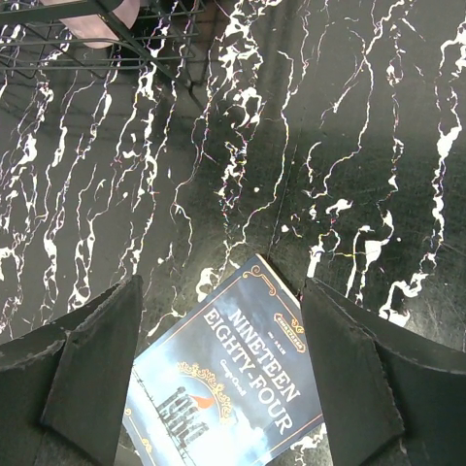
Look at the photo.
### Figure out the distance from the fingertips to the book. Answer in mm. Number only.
225

